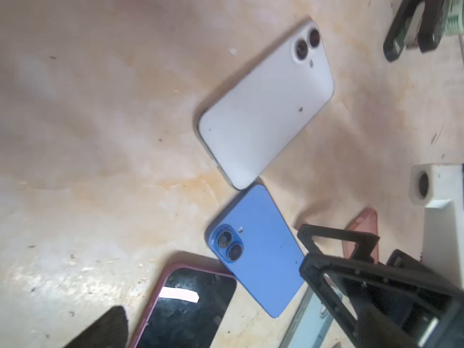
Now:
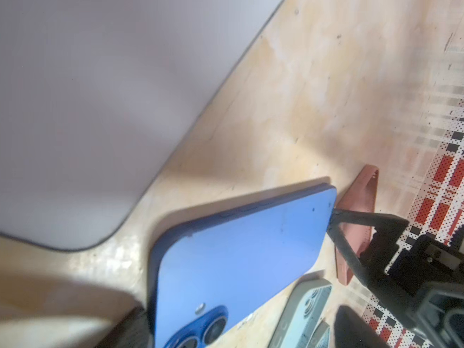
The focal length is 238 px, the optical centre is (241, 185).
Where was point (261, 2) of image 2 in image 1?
[303, 115]
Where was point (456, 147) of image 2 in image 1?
out of view
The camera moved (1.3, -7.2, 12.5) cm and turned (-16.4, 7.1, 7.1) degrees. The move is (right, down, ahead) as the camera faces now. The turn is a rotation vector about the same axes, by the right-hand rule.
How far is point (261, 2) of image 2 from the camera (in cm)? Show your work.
Same point in image 1: (303, 115)
Lens distortion: small, but non-square pixels can throw off triangulation
Depth ~ 8.5 cm
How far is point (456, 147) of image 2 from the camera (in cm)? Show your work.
Same point in image 1: out of view, so can't triangulate
Depth ~ 62.3 cm
